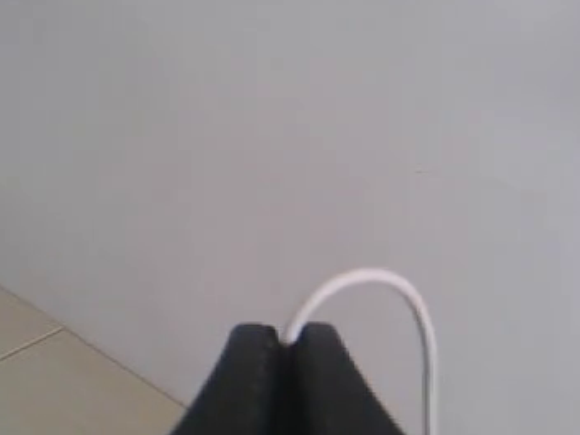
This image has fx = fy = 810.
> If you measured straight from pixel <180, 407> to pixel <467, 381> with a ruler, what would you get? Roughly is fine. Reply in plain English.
A string stretched from pixel <180, 407> to pixel <467, 381> would measure 15 inches.
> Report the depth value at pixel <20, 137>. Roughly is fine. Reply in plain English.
Pixel <20, 137> appears at a camera distance of 38 inches.
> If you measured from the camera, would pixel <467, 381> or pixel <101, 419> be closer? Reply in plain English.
For pixel <467, 381> versus pixel <101, 419>, closer to the camera is pixel <467, 381>.
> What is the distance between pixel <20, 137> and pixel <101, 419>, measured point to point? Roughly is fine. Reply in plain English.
A string stretched from pixel <20, 137> to pixel <101, 419> would measure 13 inches.
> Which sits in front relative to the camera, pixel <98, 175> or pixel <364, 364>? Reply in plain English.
Of pixel <98, 175> and pixel <364, 364>, the shallower in depth is pixel <364, 364>.
